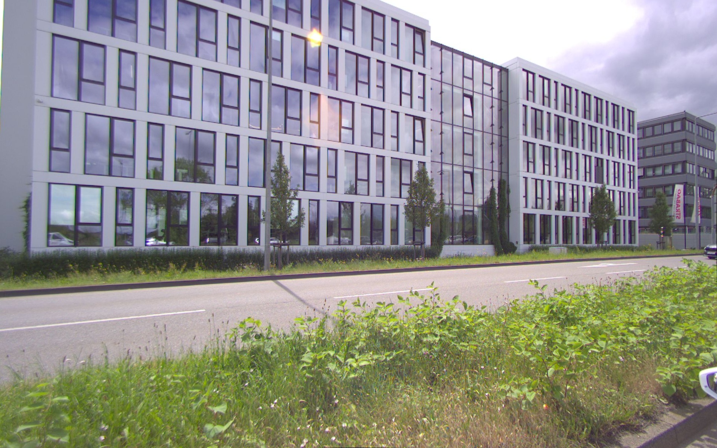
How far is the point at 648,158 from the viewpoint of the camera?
62935mm

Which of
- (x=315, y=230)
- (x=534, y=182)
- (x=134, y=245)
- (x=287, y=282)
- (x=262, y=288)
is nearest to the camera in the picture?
(x=262, y=288)

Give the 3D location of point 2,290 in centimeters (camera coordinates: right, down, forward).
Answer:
(-785, 134, 805)

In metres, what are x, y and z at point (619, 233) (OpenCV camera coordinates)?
(33.03, 0.78, 47.03)

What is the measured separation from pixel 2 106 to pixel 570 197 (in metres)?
48.9

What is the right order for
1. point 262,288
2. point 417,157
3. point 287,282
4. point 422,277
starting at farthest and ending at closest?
point 417,157 > point 422,277 > point 287,282 > point 262,288

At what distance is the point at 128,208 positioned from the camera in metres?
19.5

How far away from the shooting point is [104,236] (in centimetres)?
1884

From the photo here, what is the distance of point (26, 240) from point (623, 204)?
58.6 m

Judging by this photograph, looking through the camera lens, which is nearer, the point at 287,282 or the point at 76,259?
the point at 287,282

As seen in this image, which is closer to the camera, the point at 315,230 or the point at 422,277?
the point at 422,277

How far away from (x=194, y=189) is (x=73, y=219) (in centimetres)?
575

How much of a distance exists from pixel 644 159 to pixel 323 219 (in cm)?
6497

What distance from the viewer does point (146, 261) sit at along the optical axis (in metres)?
18.8

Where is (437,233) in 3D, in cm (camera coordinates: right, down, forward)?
(672, 61, 3222)

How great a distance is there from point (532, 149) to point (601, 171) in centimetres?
1379

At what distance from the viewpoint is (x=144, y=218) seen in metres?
19.9

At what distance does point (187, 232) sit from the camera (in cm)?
2083

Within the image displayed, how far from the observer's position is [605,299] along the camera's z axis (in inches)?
218

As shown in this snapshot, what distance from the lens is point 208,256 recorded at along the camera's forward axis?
67.0 ft

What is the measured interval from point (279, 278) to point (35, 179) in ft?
49.6

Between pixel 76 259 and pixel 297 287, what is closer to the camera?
pixel 297 287

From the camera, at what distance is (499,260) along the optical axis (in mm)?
16301
